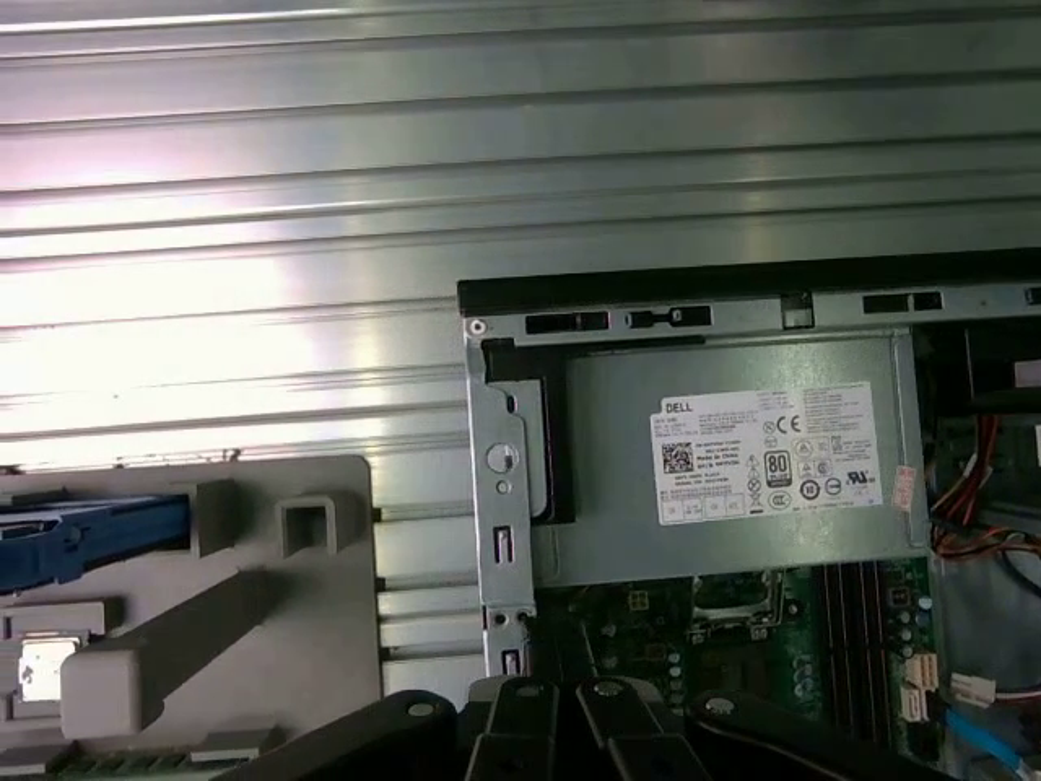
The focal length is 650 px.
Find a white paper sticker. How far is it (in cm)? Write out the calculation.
Location: (742, 454)
Edges: (655, 462), (875, 442)
Size in pixels = √((875 - 655)² + (462 - 442)²) = 221 px
Physical size ≈ 7.7 cm
Distance from the camera = focal length · physical size / size in pixels = 650 · 7.7 / 221 = 22.6 cm
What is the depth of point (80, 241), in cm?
37.3
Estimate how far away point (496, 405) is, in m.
0.202
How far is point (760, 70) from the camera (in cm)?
38.9
